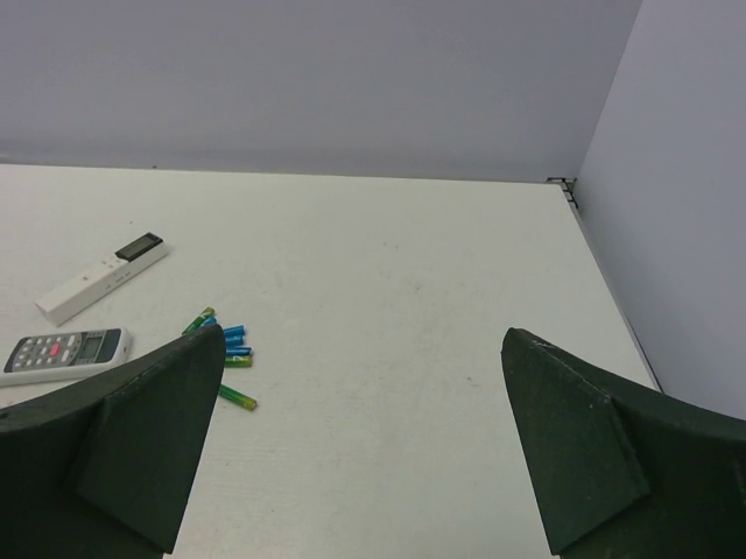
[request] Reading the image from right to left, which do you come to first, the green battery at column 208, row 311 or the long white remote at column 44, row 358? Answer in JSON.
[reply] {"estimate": "the green battery"}
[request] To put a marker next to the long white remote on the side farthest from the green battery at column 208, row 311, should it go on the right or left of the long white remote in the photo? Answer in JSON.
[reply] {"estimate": "left"}
